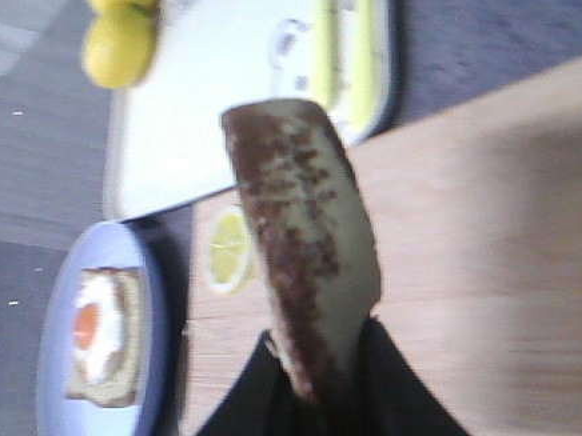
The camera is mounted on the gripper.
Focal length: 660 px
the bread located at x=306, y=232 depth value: 10 centimeters
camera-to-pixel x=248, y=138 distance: 10 centimeters
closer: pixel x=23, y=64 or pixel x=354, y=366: Pixel x=354, y=366
